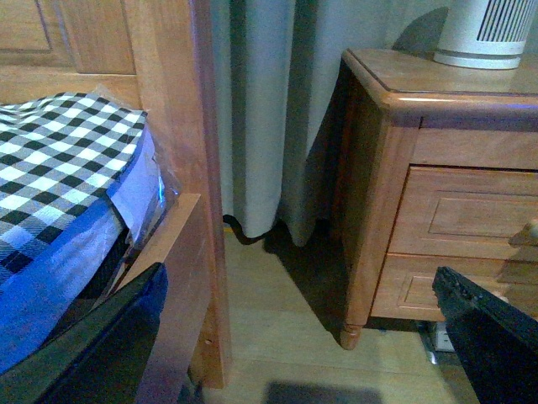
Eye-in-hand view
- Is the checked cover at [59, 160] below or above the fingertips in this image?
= above
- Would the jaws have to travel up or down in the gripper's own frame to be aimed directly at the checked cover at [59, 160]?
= down
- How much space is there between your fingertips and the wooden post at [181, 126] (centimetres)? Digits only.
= 27.0
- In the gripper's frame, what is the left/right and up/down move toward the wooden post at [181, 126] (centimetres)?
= left by 9.5, then down by 2.8
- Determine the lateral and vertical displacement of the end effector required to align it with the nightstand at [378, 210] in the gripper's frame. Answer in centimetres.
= right by 14.2, then down by 16.5
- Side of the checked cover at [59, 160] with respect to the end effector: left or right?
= left
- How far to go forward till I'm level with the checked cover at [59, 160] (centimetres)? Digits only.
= 15.0
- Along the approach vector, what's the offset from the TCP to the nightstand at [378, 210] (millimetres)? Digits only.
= 317
